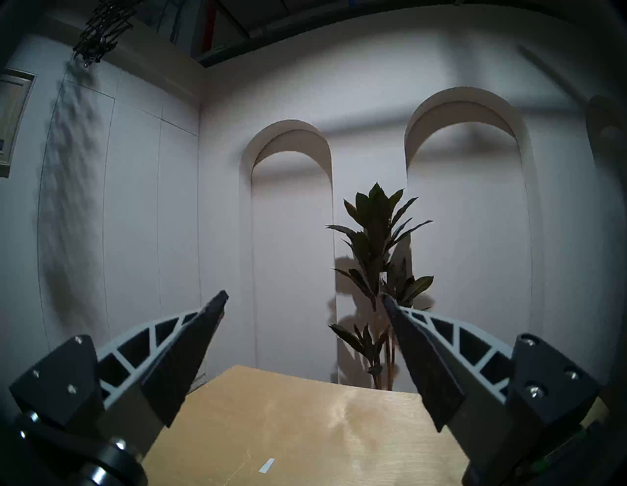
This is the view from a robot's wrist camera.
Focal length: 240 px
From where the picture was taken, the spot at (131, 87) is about 4.7 feet away.
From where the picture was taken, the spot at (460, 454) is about 1.2 feet away.
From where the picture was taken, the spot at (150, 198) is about 5.3 feet away.
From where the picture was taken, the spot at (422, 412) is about 1.8 feet away.
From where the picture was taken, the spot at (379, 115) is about 5.0 feet away.
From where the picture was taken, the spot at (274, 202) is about 6.6 feet away.
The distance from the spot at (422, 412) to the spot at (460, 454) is 0.6 feet.
